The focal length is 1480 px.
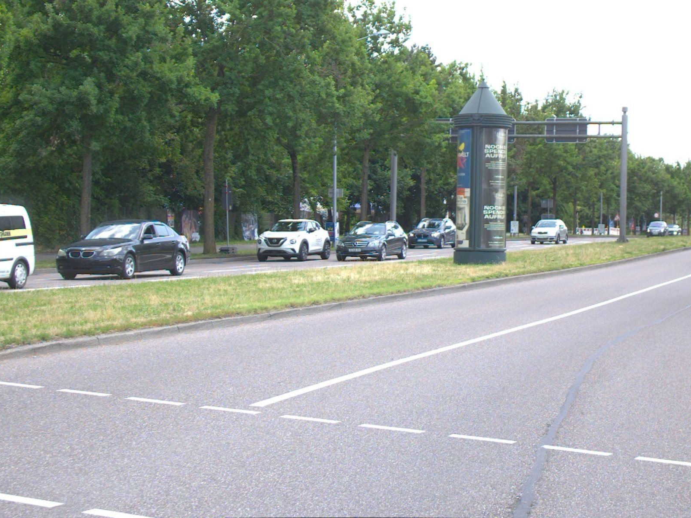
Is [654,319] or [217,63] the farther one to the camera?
[217,63]

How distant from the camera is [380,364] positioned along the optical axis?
15.2m

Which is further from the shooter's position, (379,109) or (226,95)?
(379,109)

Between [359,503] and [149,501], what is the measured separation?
3.71 ft

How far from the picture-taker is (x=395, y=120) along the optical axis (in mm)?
73516

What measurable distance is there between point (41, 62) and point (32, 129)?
215 centimetres

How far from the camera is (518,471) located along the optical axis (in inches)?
365

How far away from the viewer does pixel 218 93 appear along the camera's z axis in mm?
48242

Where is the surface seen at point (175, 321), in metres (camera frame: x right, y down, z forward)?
(-2.06, 0.75, 17.85)

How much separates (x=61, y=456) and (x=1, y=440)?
67 cm

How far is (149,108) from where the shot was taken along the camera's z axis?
156 ft

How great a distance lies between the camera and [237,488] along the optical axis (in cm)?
828

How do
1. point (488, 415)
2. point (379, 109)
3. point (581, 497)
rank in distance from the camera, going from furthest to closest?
1. point (379, 109)
2. point (488, 415)
3. point (581, 497)

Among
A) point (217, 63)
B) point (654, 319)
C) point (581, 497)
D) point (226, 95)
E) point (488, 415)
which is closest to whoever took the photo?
point (581, 497)

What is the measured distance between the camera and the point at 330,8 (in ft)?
175

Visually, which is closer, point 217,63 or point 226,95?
point 226,95

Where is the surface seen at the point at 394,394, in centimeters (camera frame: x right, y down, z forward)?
(43, 117, 1295)

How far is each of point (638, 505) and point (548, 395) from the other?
198 inches

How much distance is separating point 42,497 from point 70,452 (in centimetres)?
125

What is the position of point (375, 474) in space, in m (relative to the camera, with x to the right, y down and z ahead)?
(0.18, 1.29, 8.96)

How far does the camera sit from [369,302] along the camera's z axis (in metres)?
24.3

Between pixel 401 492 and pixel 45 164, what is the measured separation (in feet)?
154

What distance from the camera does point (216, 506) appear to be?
779 centimetres
